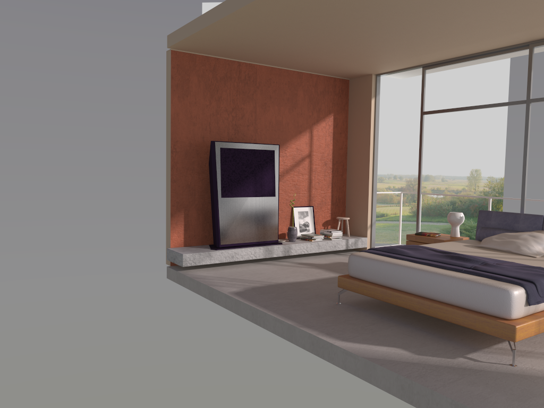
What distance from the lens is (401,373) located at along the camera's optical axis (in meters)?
3.37

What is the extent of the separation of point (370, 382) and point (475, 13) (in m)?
3.99

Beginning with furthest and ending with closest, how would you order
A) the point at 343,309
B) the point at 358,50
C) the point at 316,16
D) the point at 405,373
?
the point at 358,50 → the point at 316,16 → the point at 343,309 → the point at 405,373

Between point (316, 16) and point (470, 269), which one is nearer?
point (470, 269)

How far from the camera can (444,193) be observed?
81.2 feet

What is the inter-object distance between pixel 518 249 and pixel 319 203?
3.87 metres

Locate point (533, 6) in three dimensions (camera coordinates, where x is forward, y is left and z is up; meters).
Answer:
(4.82, -2.67, 2.02)

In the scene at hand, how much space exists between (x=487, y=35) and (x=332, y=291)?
371 cm

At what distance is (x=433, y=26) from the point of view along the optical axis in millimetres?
5551

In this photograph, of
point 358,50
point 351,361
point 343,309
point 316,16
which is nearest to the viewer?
point 351,361

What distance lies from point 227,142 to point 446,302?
4.02 metres

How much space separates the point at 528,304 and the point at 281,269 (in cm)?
372

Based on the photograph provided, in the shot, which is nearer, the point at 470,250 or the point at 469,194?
the point at 470,250

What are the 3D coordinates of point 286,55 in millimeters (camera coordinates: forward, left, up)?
(7042, -218, 2220)

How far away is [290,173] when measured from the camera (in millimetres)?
8110

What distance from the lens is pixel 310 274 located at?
259 inches

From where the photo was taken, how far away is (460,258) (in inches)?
177

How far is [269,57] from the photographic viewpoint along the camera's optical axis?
23.5 feet

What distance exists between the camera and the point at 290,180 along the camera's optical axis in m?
8.12

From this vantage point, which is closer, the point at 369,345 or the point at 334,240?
the point at 369,345

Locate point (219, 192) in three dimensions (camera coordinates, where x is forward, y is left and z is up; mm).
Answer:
(6874, 763, 174)

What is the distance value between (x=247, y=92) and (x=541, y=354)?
5.43m

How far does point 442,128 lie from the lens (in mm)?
24532
